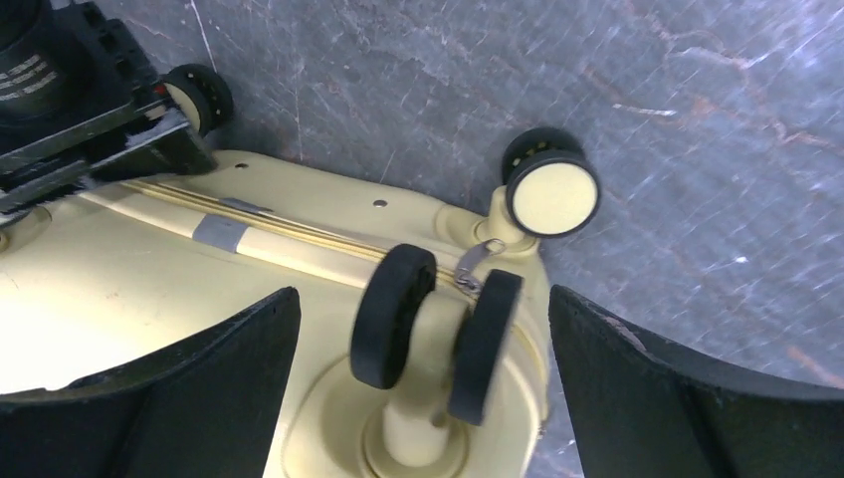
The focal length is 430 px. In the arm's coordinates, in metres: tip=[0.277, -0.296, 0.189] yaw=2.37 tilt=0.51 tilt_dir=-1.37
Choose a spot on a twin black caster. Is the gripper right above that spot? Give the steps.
Twin black caster: pixel (402, 283)
Spot straight below the gripper: (423, 294)
Gap right in the image ≈ -0.006 m
Gap up in the image ≈ 0.006 m
Image right, in the arm's axes = (cos(yaw), sin(yaw)) = (cos(2.37), sin(2.37)) = (-0.717, 0.697)
Image up, in the arm's axes = (-sin(yaw), cos(yaw)) = (-0.697, -0.717)
Move = gap right × image right + gap up × image up = -0.006 × (-0.717, 0.697) + 0.006 × (-0.697, -0.717) = (0.000, -0.008) m
New position = tip + move = (0.277, -0.296) + (0.000, -0.008) = (0.277, -0.304) m
Distance to move = √(0.000² + (-0.008)²) = 0.008 m
Lined up (within 0.02 m)? 0.008 < 0.02, so yes
